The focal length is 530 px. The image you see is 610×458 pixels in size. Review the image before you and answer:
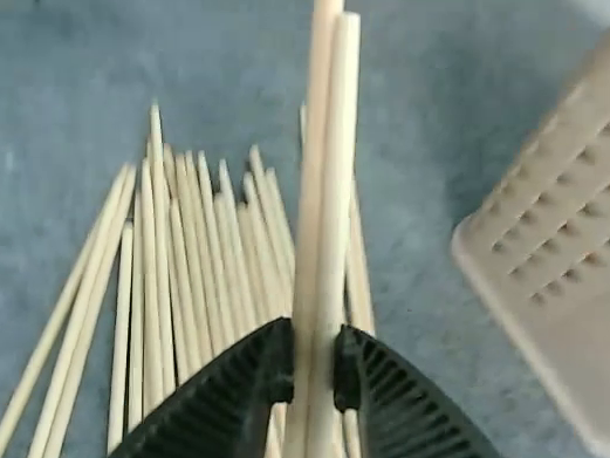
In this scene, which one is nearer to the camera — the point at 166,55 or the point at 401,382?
the point at 401,382

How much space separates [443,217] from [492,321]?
0.065 meters

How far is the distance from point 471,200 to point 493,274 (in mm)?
57

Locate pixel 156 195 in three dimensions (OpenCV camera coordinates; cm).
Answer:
(-7.5, -1.7, 27.5)

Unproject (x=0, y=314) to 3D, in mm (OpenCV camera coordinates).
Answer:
(-137, 39, 251)

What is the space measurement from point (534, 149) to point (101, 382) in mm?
212

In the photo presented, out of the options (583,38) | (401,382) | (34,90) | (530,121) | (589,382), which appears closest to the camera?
(401,382)

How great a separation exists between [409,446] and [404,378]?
21 millimetres

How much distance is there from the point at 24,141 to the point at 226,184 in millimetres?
108

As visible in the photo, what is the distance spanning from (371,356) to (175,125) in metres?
0.228

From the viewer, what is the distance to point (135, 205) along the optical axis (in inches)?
10.87

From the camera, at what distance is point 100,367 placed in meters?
0.245

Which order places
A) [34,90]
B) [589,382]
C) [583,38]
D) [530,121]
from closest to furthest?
[589,382], [34,90], [530,121], [583,38]

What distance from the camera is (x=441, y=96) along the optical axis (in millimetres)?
343

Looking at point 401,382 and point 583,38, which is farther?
point 583,38

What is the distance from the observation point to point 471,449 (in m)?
0.085

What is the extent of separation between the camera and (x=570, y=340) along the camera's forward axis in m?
0.237

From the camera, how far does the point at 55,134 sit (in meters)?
0.295

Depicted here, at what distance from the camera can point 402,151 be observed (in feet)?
1.048

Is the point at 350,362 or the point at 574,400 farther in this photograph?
the point at 574,400

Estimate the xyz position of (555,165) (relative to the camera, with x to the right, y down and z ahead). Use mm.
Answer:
(99, -25, 203)

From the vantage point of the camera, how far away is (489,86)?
353 millimetres

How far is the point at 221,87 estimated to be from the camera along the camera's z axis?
323mm
